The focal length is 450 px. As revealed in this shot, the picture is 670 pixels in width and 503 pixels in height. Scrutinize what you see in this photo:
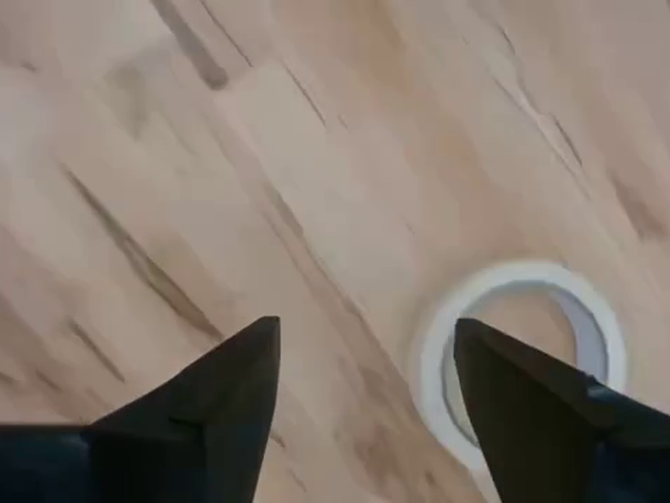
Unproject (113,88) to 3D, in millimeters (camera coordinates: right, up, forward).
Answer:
(-94, 69, 190)

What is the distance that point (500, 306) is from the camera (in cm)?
21.1

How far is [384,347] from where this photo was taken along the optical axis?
0.21 m

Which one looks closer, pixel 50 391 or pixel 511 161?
pixel 50 391

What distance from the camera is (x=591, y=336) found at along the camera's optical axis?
0.21m

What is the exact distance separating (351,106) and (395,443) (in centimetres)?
15.8

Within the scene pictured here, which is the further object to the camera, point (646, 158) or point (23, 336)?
point (646, 158)

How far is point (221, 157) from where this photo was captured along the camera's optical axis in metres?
0.20

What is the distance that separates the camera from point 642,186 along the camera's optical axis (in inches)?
9.05

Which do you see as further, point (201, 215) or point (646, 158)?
point (646, 158)

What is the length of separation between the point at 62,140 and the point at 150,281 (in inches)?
2.73

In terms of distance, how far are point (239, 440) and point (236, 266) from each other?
134mm

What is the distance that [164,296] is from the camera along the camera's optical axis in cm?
19.5

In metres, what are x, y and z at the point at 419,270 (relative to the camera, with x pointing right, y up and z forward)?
(0.039, -0.009, 0.212)

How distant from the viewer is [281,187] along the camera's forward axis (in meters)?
0.20

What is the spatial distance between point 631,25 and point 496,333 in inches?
8.52

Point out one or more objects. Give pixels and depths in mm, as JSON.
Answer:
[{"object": "white tape roll", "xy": [441, 327], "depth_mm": 198}]

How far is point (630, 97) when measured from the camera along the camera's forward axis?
0.746 ft
